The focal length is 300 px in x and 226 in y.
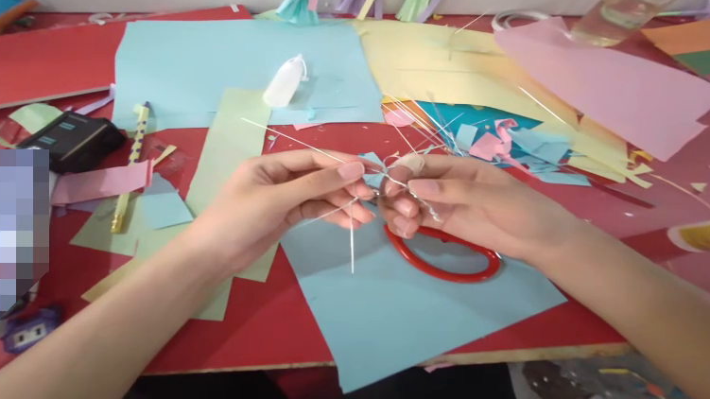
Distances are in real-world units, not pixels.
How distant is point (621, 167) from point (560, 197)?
0.09 metres

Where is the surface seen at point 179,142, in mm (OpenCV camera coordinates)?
(-179, -77, 281)

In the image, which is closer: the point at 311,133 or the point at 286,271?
the point at 286,271

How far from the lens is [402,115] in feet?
1.11

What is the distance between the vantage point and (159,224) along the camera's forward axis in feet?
0.80

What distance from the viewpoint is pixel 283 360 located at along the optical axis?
0.22m

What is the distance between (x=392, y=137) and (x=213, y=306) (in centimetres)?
25.9

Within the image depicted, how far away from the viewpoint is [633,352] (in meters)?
0.27

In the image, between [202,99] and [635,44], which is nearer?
[202,99]

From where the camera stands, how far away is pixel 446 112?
34.9 centimetres

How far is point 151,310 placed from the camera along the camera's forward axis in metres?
0.17

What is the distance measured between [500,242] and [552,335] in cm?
10.4

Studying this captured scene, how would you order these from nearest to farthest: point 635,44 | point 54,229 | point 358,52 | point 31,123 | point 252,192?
point 252,192
point 54,229
point 31,123
point 358,52
point 635,44

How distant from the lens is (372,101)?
1.115ft

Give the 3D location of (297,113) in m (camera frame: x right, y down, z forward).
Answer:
(-0.063, -0.126, 0.316)

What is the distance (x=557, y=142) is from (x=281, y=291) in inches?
13.28

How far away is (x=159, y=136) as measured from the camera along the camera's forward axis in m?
0.28

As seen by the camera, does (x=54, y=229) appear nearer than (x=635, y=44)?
Yes

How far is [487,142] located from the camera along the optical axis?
332 millimetres

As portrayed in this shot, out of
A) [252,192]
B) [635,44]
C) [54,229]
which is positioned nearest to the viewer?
[252,192]

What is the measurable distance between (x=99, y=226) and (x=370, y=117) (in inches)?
11.59

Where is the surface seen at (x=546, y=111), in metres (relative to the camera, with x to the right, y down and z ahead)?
(0.214, -0.135, 0.370)

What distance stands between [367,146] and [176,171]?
193mm
